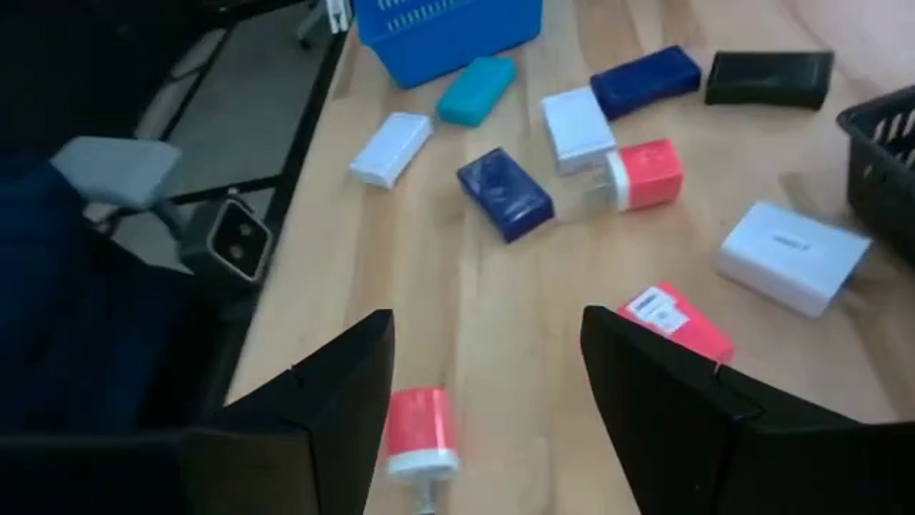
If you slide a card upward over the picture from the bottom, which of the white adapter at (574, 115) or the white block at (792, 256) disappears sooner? The white block.
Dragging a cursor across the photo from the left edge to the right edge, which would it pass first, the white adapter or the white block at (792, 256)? The white adapter.
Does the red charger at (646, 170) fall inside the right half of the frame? Yes.
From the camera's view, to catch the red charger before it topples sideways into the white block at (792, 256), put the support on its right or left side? Right.
